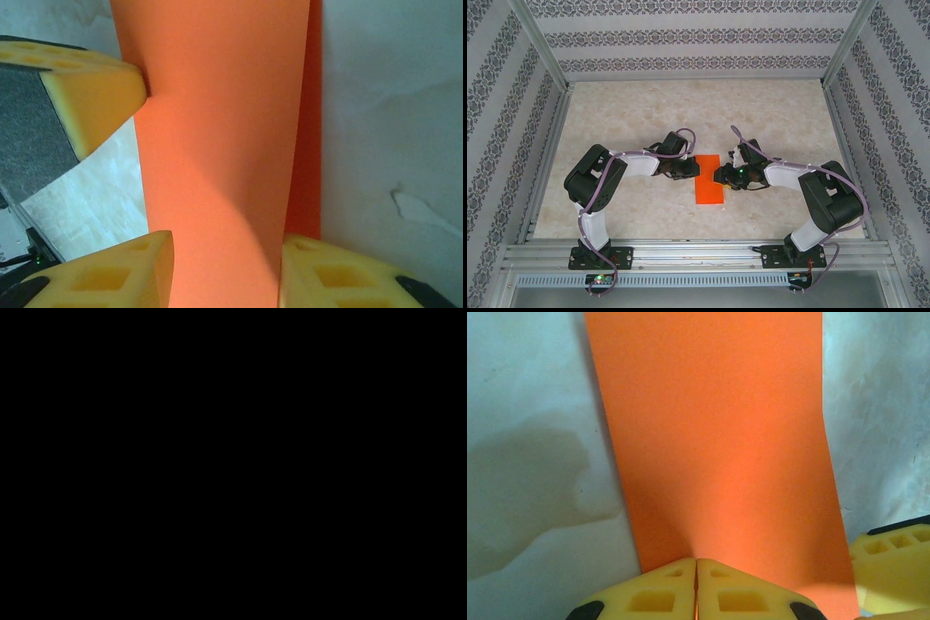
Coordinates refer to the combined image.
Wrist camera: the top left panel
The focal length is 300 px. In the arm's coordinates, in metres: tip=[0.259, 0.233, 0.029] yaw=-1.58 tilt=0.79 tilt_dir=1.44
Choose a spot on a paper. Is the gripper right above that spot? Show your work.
Paper: at (214, 60)
Where the gripper would land: (256, 222)
Error right in the picture ≈ -0.021 m
Error up in the picture ≈ 0.053 m
Picture right, in the arm's axes = (cos(yaw), sin(yaw)) = (cos(-1.58), sin(-1.58)) = (-0.009, -1.000)
Picture up, in the arm's axes = (-sin(yaw), cos(yaw)) = (1.000, -0.009)
Move = error right · picture right + error up · picture up = -0.021 · (-0.009, -1.000) + 0.053 · (1.000, -0.009) = (0.053, 0.021) m
New position = tip + move = (0.259, 0.233) + (0.053, 0.021) = (0.312, 0.254) m
Length of the move = √(0.053² + 0.021²) = 0.057 m
Lined up (within 0.02 m)? 0.057 ≥ 0.02, so no
